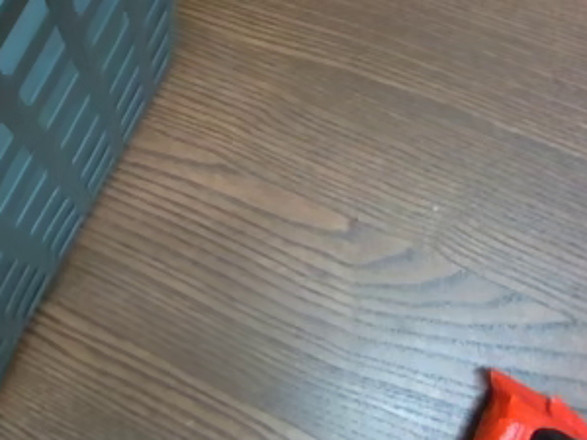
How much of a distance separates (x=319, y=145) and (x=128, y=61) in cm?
14.7

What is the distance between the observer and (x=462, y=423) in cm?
36.6

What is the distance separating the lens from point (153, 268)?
1.225 ft

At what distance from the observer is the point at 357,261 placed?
384mm

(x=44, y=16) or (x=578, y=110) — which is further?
(x=578, y=110)

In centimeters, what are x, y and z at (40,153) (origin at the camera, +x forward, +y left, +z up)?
(22.7, 9.5, 2.5)

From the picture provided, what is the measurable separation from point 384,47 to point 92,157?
0.20m

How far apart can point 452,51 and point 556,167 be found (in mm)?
92

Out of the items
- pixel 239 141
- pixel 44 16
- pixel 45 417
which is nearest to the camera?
pixel 44 16

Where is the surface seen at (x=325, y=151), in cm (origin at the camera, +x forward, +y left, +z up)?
(39.8, -1.8, 4.1)

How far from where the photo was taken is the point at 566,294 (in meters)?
0.39

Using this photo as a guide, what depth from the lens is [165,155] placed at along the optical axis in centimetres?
39.0

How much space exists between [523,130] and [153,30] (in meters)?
0.23

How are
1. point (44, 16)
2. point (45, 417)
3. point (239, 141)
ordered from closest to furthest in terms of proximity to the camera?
point (44, 16), point (45, 417), point (239, 141)

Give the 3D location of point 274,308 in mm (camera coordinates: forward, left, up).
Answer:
(373, 12, -51)

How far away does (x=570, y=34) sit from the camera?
1.399 ft

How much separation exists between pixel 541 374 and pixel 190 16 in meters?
0.30

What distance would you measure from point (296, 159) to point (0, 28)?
0.25 m

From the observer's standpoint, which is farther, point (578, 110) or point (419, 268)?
point (578, 110)

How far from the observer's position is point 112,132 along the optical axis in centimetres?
31.7

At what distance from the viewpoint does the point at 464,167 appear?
40.2cm

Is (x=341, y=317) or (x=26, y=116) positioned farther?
(x=341, y=317)

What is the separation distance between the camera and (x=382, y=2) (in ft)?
1.39
